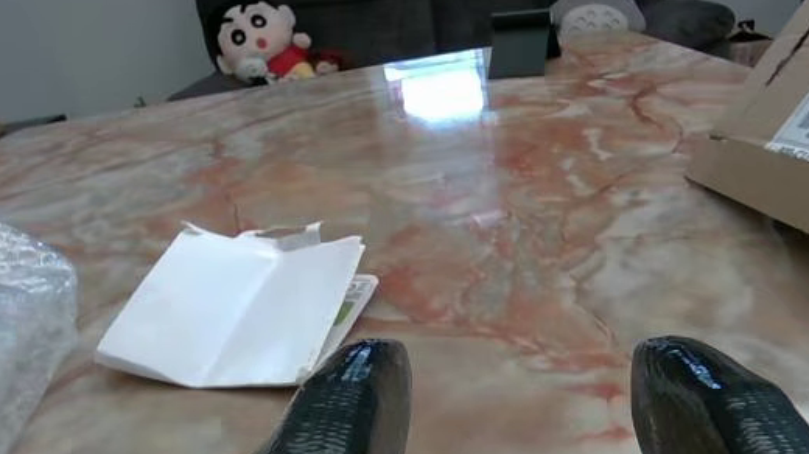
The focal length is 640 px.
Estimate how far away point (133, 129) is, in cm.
75.3
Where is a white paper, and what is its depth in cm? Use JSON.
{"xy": [237, 307], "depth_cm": 28.5}
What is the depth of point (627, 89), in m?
0.596
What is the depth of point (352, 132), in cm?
59.3
